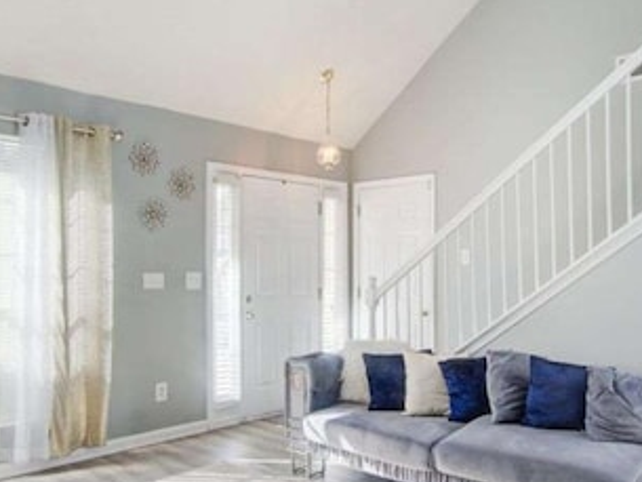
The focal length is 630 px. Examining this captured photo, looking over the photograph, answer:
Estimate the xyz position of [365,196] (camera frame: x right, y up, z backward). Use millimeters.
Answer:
(435, 428, -6314)

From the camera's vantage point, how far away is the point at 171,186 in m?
4.97

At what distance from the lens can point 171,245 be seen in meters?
4.96

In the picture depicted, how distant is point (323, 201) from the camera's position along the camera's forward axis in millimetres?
6216

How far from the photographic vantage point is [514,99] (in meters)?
5.25

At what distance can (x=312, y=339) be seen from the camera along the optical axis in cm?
602

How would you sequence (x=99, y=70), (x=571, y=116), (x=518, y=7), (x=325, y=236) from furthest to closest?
(x=325, y=236)
(x=518, y=7)
(x=99, y=70)
(x=571, y=116)

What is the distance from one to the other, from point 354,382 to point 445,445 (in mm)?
1013

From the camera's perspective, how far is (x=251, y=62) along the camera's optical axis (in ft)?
16.3

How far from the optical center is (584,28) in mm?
4898

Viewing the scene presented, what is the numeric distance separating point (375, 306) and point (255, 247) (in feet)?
4.41

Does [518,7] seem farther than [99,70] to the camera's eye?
Yes

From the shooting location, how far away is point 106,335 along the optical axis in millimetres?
4364

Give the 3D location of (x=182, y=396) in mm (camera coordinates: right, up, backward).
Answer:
(-1104, -1242, -4945)

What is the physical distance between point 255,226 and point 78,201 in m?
1.68

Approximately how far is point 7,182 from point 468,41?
151 inches

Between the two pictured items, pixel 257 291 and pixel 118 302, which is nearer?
pixel 118 302

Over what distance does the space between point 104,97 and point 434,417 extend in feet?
10.5

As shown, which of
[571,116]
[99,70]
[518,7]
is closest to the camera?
[571,116]

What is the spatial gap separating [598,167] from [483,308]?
4.69ft

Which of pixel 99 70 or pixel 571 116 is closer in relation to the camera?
pixel 571 116

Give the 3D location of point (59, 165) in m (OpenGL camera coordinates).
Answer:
(-1.74, 0.50, -4.23)

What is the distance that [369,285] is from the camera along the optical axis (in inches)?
187
